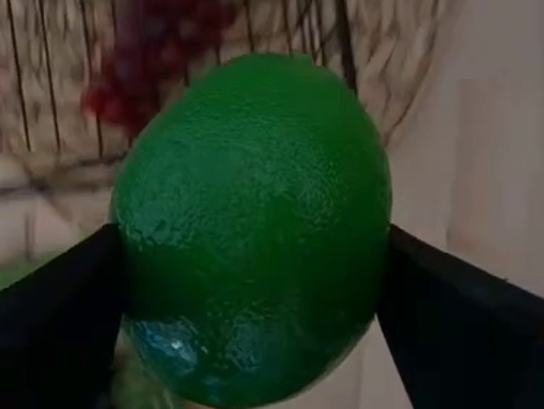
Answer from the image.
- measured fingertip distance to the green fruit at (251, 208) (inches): 1.1
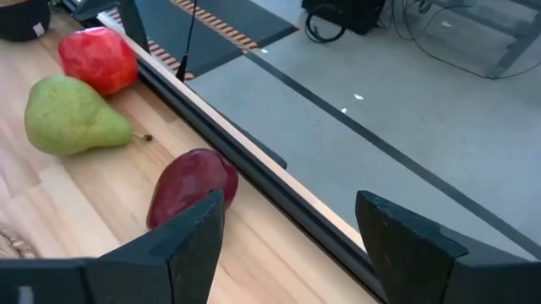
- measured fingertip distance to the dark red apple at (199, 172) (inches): 5.4
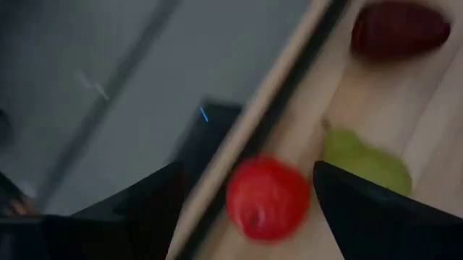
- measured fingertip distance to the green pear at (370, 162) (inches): 5.3
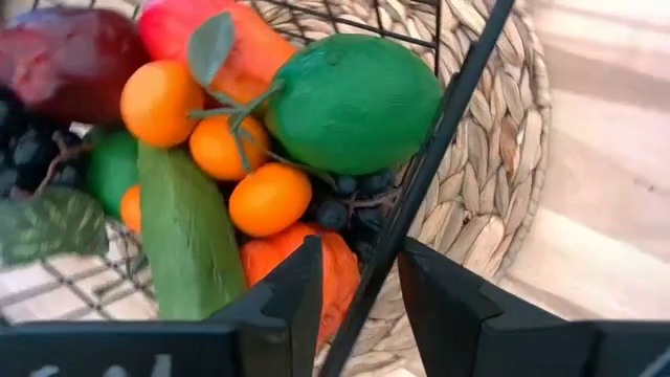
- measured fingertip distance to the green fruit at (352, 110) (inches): 2.6
